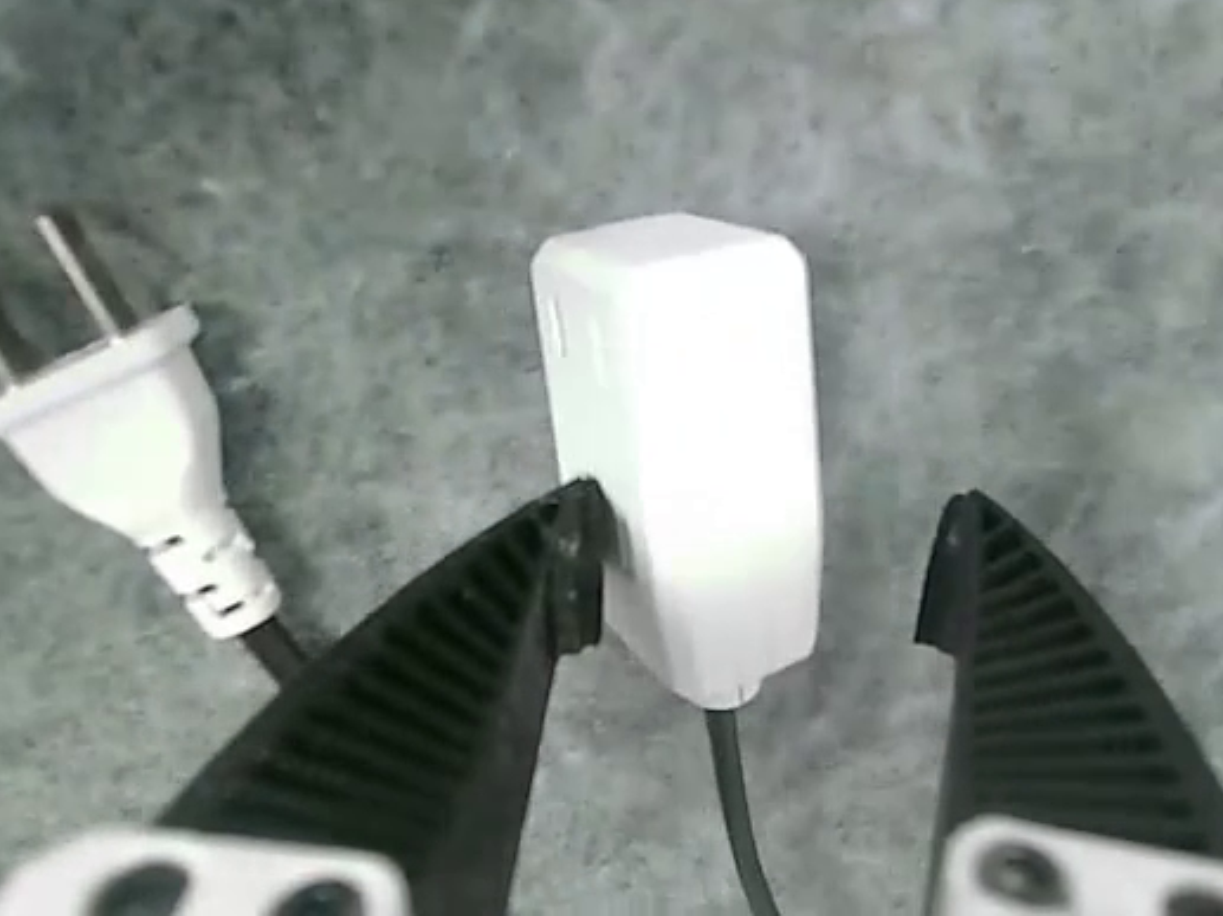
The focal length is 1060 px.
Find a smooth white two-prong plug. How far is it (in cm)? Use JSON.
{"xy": [112, 424], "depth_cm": 11.9}
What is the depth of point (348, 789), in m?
0.083
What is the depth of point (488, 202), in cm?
12.6
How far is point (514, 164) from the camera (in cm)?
12.5
